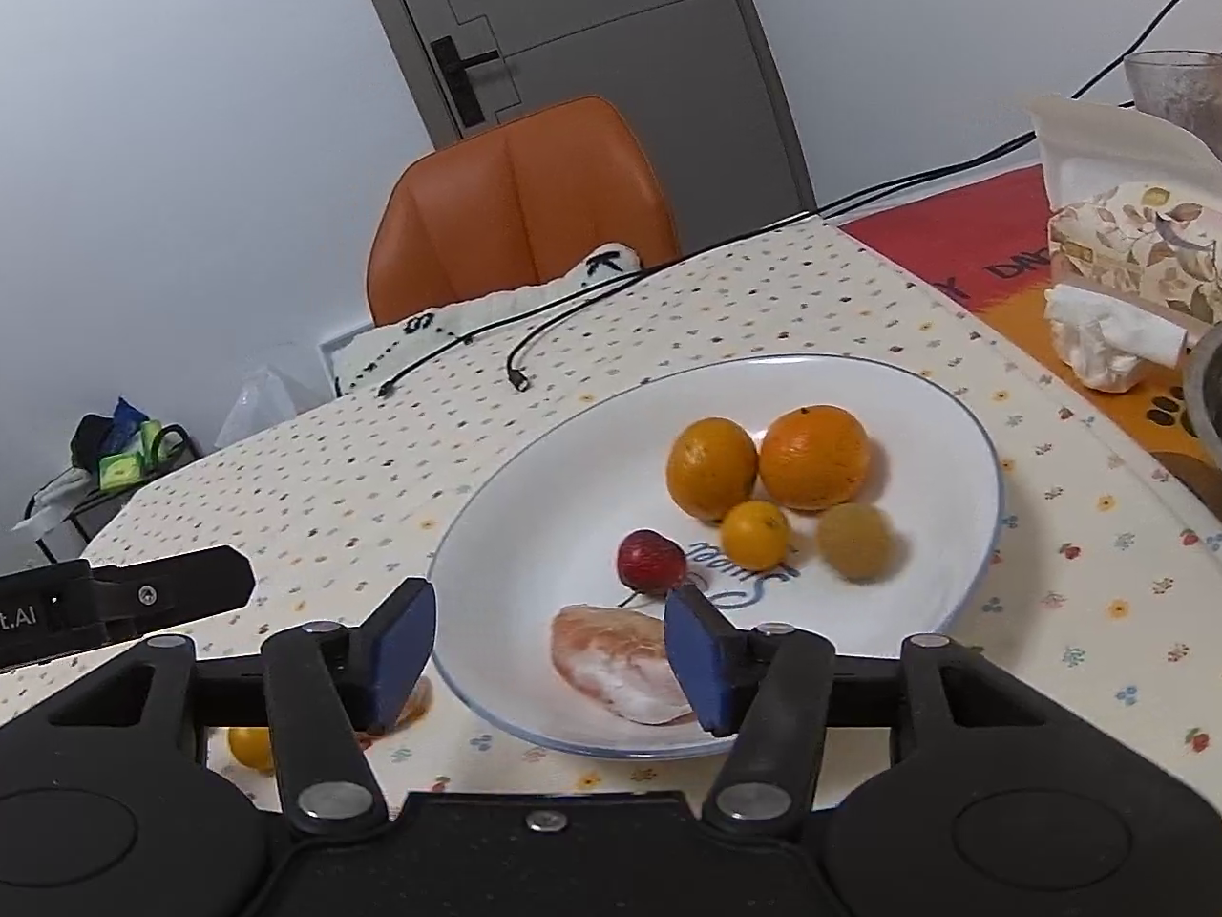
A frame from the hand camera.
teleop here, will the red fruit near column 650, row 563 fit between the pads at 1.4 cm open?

No

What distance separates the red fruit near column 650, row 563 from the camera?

Approx. 24.5 cm

